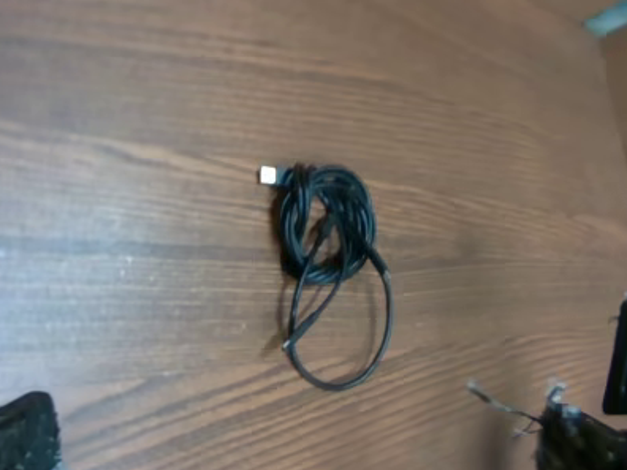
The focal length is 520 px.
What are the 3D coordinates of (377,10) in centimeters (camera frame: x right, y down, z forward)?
(7.2, -25.1, 57.8)

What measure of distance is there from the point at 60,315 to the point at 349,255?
231 mm

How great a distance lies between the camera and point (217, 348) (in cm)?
36.8

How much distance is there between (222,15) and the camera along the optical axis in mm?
439

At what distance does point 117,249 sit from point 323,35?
0.998 feet

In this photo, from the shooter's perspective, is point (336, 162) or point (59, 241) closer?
point (59, 241)

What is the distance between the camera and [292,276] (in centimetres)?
42.3

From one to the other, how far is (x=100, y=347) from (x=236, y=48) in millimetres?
270

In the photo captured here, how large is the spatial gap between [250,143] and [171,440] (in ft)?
0.771

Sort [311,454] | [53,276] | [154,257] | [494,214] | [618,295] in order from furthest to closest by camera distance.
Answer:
[618,295] → [494,214] → [311,454] → [154,257] → [53,276]

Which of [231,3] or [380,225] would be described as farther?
[380,225]

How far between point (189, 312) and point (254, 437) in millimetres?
103

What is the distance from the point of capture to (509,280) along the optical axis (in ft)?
2.025

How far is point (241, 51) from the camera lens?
0.443 metres

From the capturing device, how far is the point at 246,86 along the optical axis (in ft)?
1.436

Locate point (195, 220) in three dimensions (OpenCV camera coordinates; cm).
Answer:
(-8.7, -1.0, 38.0)

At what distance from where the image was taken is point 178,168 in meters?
0.381

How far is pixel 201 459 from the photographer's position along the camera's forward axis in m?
0.343

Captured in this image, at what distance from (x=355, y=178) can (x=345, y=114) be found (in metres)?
0.086

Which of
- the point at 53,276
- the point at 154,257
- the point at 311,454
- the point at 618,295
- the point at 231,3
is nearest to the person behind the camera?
the point at 53,276

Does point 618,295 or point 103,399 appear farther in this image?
point 618,295

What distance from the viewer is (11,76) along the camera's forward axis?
32.2 cm

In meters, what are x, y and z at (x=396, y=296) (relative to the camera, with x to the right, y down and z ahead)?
(0.079, 0.059, 0.494)
